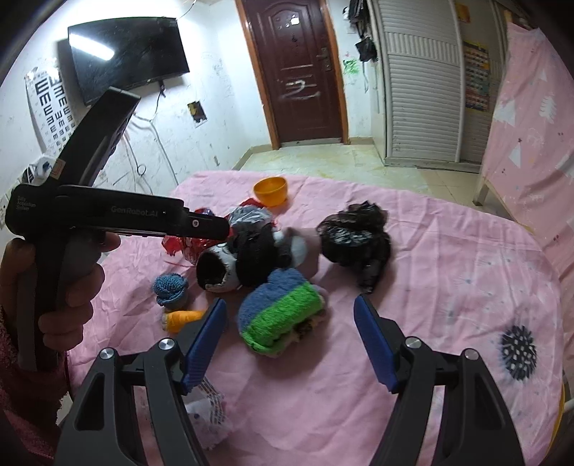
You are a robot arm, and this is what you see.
Horizontally, relative to the black plastic bag at x=355, y=241, is the pink cloth at x=465, y=275 left or right in the picture?
Answer: right
Is the black plastic bag at x=355, y=241 slimmer than 0.03 m? Answer yes or no.
Answer: no
